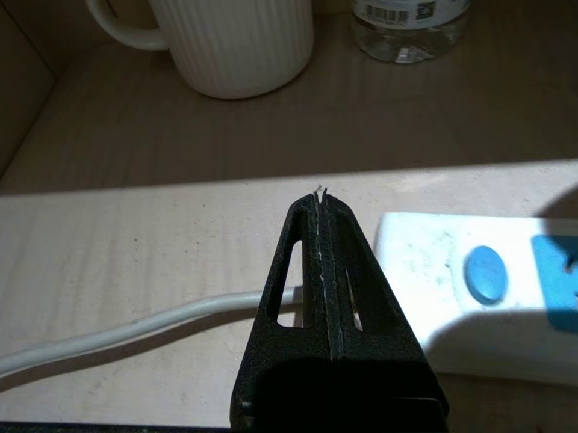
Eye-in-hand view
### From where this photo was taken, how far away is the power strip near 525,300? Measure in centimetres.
12.6

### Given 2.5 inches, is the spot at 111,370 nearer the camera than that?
no

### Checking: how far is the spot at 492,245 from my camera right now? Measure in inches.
5.5

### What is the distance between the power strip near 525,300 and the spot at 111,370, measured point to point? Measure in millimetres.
155

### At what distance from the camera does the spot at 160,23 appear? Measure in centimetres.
22.2

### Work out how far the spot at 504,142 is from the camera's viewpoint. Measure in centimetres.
19.4

